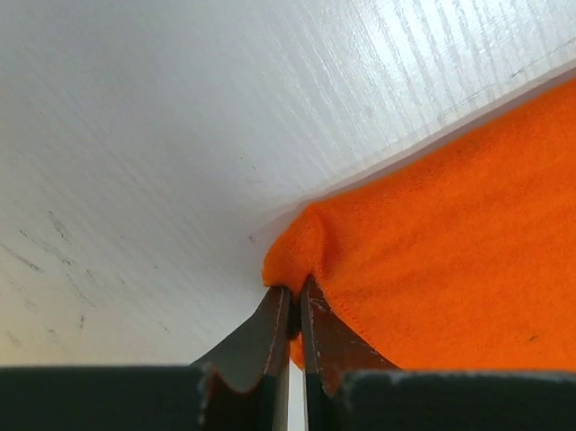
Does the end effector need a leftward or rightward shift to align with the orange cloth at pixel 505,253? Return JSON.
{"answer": "right"}

